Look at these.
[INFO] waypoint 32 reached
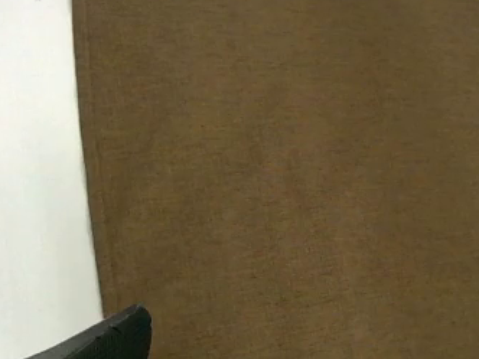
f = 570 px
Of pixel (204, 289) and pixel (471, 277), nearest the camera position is pixel (204, 289).
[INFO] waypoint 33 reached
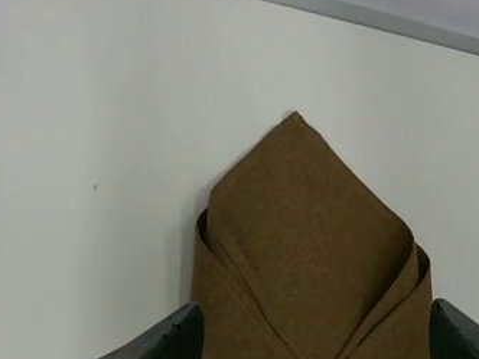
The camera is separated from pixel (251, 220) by 0.490 m.
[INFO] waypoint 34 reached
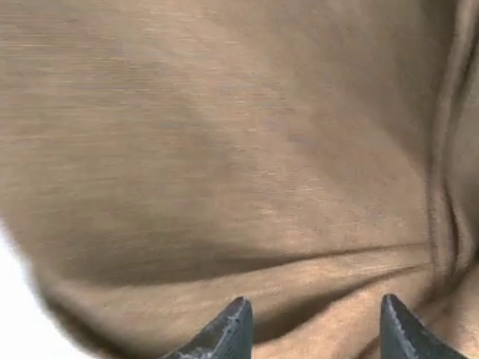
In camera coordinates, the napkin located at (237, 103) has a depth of 0.224 m.
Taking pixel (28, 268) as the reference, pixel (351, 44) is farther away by 0.046 m.
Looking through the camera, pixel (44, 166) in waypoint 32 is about 0.398 m away.
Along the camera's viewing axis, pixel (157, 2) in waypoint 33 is 0.529 m out.
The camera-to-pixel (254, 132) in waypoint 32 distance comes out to 0.453 m.
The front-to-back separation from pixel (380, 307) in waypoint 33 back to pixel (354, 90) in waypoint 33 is 0.078 m.
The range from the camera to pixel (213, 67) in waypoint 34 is 0.220 m.
